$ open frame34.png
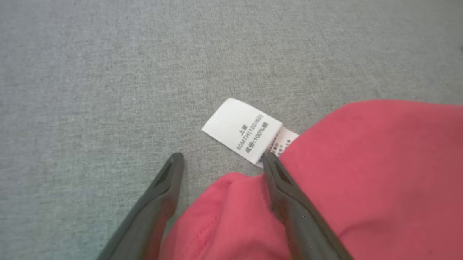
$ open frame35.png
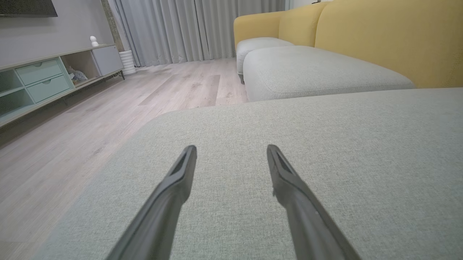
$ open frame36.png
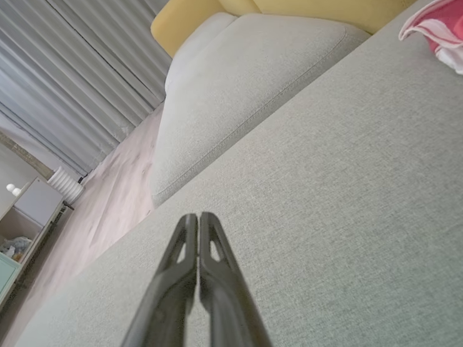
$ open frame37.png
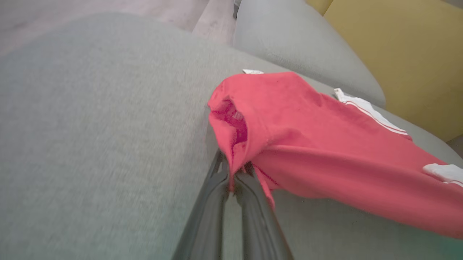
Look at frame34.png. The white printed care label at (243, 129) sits 0.11 m from the camera.
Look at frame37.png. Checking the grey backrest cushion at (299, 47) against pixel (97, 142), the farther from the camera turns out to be the grey backrest cushion at (299, 47).
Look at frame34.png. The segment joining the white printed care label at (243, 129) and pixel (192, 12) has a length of 0.10 m.
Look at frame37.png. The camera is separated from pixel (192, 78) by 0.24 m.
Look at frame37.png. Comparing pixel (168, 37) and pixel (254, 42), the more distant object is pixel (254, 42).
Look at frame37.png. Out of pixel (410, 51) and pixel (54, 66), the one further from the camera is pixel (410, 51).
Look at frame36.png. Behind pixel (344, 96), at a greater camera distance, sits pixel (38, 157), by 3.15 m.
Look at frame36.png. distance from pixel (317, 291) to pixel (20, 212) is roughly 2.91 m
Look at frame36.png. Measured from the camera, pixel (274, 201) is 0.28 m away.
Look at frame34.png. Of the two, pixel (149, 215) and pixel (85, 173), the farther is pixel (85, 173).
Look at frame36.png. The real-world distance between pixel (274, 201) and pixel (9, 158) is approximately 3.72 m.
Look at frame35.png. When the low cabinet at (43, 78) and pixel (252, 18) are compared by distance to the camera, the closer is the low cabinet at (43, 78).
